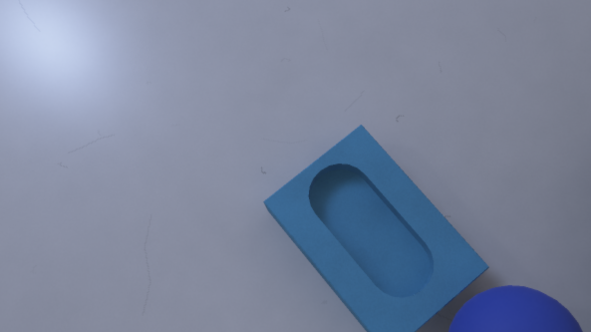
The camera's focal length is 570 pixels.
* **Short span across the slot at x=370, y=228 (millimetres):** 30 mm
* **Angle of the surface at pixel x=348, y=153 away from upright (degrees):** 90°
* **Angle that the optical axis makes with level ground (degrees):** 73°
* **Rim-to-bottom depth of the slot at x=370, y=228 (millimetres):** 10 mm
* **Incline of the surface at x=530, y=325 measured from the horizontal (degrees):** 23°
